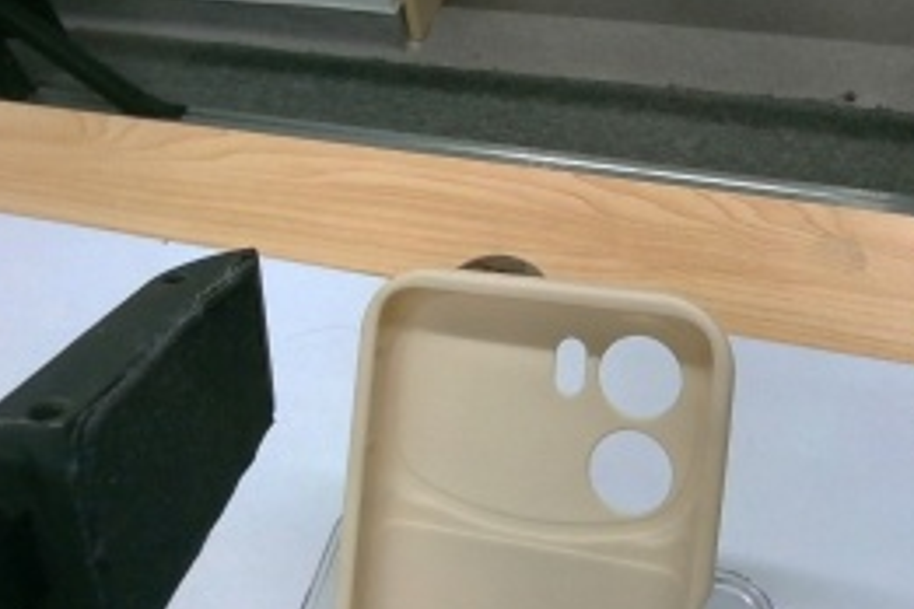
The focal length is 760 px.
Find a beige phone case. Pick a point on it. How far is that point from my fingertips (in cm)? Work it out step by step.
Where the fingertips would meet: at (590, 277), depth ≈ 11.2 cm
Beige phone case: at (530, 540), depth ≈ 16.8 cm
Ahead = object depth - fingertip depth = 16.8 - 11.2 = 5.6 cm
Right of the fingertips ≈ -0.9 cm
Down from the fingertips ≈ 6.2 cm
Straight-line distance = sqrt(ahead^2 + right^2 + down^2) = sqrt(5.6^2 + (-0.9)^2 + 6.2^2) = 8.4 cm
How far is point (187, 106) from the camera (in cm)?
145.4
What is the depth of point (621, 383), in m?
0.177
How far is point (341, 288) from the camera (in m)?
0.317
